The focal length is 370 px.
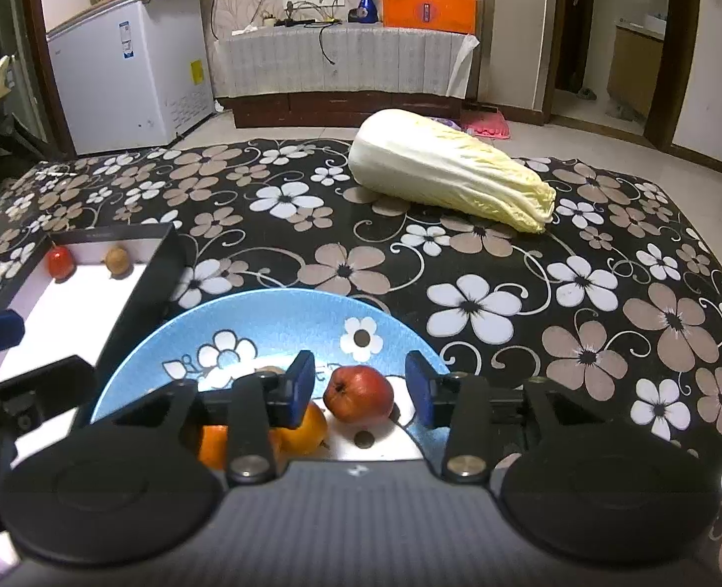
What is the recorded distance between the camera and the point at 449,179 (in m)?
0.312

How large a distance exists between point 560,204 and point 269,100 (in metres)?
1.656

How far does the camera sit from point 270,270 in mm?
296

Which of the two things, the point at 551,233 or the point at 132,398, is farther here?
the point at 551,233

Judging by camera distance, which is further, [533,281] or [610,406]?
[533,281]

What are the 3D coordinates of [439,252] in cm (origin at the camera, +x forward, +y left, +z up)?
(30.7, -6.6, 3.4)

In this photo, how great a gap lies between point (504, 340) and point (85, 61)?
222.8 cm

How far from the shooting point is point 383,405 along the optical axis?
15.2 centimetres

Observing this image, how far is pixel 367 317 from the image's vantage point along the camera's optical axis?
0.218m

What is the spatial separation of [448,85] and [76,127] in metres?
2.098

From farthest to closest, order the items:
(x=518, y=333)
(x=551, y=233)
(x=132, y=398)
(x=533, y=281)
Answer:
(x=551, y=233) > (x=533, y=281) > (x=518, y=333) > (x=132, y=398)

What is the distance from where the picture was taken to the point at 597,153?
1.578 m

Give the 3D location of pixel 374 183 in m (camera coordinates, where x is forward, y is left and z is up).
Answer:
(0.348, -0.013, 0.107)

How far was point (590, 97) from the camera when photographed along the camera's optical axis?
2.421 meters

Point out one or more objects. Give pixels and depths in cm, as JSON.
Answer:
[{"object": "blue flowered plate", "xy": [274, 322], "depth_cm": 23.1}, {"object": "flowered black tablecloth", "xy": [553, 312], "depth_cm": 25.6}, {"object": "large napa cabbage", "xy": [448, 172], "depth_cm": 30.9}, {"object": "red fruit", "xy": [360, 392], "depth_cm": 14.7}]

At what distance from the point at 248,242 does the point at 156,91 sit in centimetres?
168.6

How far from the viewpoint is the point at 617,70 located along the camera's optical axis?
214.6 cm

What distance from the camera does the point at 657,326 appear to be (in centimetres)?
23.6
